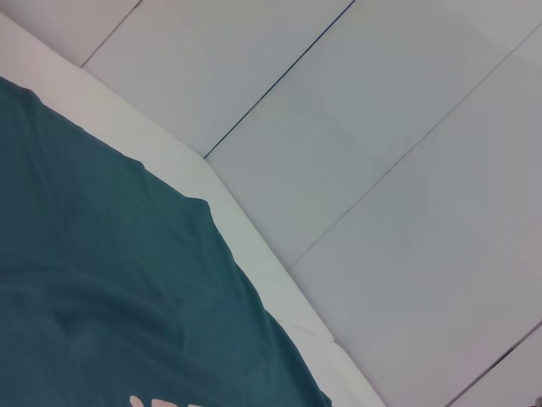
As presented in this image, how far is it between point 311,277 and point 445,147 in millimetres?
350

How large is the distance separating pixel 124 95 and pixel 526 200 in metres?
0.758

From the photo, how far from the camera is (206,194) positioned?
38.65 inches

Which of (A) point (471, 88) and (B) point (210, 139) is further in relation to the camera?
(B) point (210, 139)

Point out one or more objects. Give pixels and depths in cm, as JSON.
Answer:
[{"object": "pale tiled floor", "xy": [381, 128], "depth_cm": 102.9}]

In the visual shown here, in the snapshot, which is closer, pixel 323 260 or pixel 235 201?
pixel 323 260

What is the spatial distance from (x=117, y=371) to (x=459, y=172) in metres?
0.736

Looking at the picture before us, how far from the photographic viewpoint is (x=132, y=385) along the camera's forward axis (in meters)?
0.360

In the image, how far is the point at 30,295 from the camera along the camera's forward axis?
0.331 metres

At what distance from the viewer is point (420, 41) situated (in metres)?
1.033

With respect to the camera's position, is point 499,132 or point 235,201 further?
point 235,201

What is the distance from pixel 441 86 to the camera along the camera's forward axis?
3.225 feet

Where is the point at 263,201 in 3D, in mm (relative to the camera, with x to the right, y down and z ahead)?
(-5, -13, 1131)

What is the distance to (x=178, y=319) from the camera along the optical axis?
0.483m

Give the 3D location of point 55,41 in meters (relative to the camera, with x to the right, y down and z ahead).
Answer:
(-0.364, -0.286, 0.902)

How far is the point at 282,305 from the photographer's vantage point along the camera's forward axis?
0.819m

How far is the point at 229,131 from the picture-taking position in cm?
123.4

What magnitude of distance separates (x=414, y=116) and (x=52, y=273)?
31.42 inches
